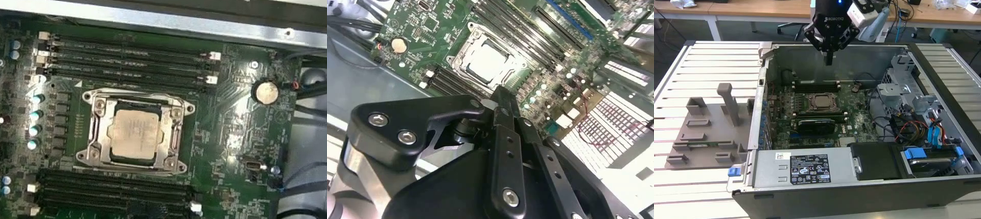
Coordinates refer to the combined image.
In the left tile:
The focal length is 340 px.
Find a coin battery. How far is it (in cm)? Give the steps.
Pixel: (266, 90)
Endpoints: (251, 91), (278, 91)
Apparent span = 278 - 251 = 27 px
Physical span ~ 2.4 cm
Distance from the camera = focal length * physical span / apparent span = 340 * 2.4 / 27 = 30.2 cm
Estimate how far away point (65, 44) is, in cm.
30.7
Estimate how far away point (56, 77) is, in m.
0.31
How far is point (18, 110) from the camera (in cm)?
31.4
